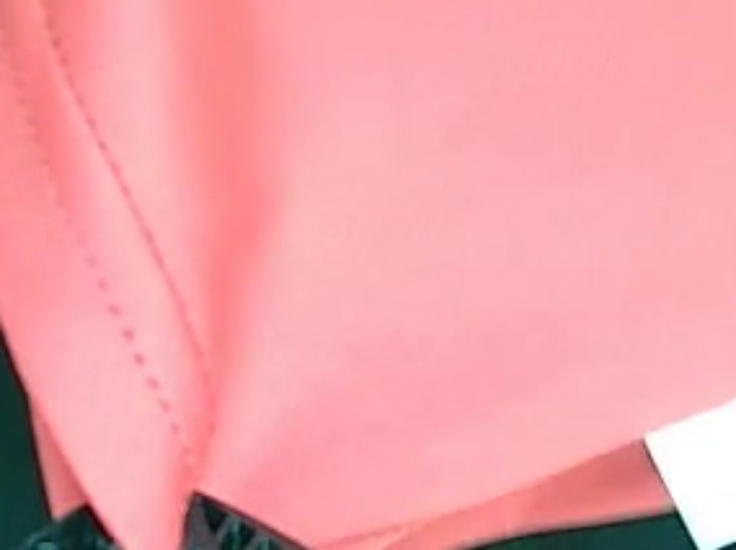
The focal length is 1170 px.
The estimated depth of the surface at column 603, row 202 from the camera is 17.7 cm.
The distance from the camera to the surface at column 716, row 122 is 17.9 cm.
The distance from the camera to the surface at column 603, row 14 is 17.6 cm.
